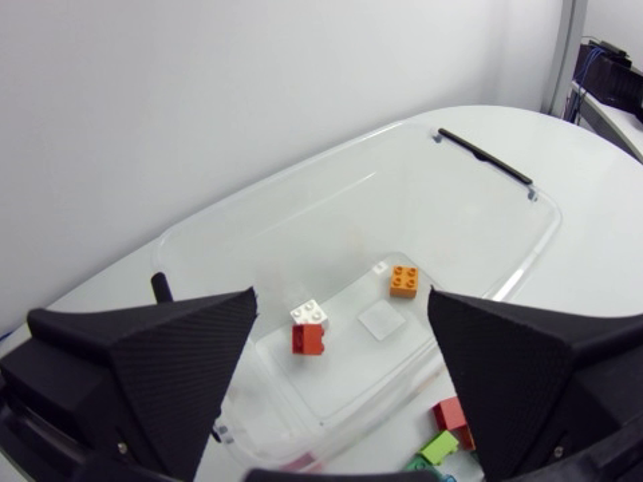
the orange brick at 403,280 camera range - 34.4cm
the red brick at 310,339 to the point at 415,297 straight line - 13.8cm
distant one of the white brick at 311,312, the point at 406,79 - the point at 406,79
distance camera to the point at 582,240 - 36.2cm
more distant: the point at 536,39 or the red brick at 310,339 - the point at 536,39
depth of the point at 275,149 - 52.1cm
